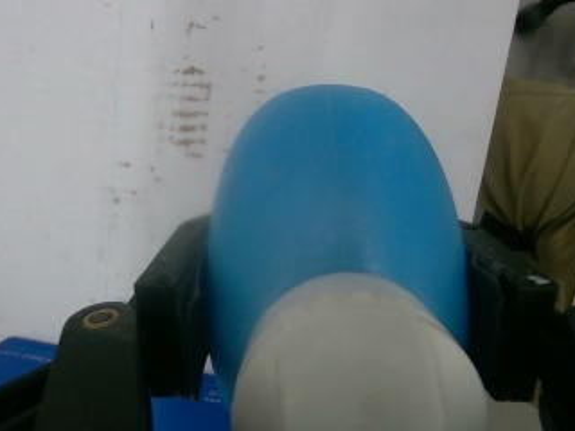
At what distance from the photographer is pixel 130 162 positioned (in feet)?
1.066

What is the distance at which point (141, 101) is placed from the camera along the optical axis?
12.46 inches

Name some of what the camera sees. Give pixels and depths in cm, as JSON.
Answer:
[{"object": "blue shoulder", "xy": [338, 200], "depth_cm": 8.1}]

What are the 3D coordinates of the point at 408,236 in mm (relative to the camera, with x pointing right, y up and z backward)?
(25, -4, -81)

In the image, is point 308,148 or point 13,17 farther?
point 13,17

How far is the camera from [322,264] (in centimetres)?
7.6

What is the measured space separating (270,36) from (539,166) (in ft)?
1.060

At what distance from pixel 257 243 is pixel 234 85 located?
25.5cm

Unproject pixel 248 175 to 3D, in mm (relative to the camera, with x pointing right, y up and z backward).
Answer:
(-9, 9, -90)

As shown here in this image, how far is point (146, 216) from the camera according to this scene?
0.331 metres

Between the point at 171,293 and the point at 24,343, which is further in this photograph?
the point at 24,343

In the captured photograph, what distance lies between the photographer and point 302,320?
0.060m

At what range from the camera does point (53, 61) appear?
12.47 inches

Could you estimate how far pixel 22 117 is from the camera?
1.069 feet

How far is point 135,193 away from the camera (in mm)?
328

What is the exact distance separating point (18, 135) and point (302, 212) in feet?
1.131

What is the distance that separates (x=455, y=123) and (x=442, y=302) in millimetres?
260

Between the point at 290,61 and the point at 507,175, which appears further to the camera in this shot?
the point at 507,175
